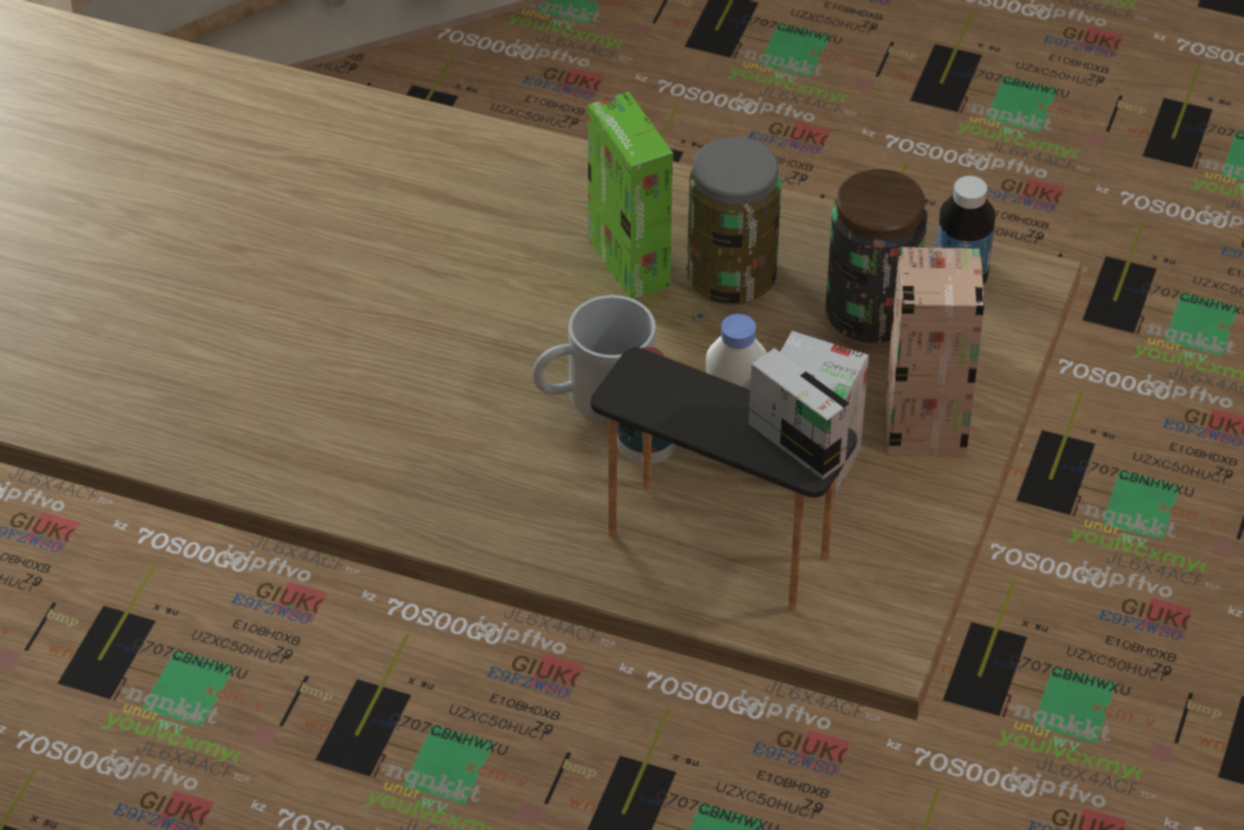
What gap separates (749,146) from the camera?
3.096 m

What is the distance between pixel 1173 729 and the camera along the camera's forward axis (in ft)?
12.479

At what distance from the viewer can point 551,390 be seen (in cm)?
304.8

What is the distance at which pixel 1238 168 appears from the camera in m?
4.423

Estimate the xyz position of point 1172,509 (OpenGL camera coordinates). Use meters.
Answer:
(0.657, -0.113, -4.024)

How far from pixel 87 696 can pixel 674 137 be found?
115.2 cm

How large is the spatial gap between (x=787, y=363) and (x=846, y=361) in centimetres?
17.5

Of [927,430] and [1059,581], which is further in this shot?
[1059,581]

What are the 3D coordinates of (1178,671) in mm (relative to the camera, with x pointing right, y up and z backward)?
(637, -293, -3860)

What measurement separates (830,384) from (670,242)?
11.13 inches

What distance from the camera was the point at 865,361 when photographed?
9.653 ft

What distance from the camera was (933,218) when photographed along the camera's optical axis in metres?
4.358

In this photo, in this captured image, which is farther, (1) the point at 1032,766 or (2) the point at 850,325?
(1) the point at 1032,766

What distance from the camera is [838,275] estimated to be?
121.30 inches

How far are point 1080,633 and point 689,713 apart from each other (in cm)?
46.8

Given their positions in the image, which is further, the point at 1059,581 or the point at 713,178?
the point at 1059,581

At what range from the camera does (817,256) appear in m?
3.204

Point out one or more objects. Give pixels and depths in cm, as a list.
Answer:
- jar (871, 250): 303.1 cm
- box (630, 194): 306.3 cm
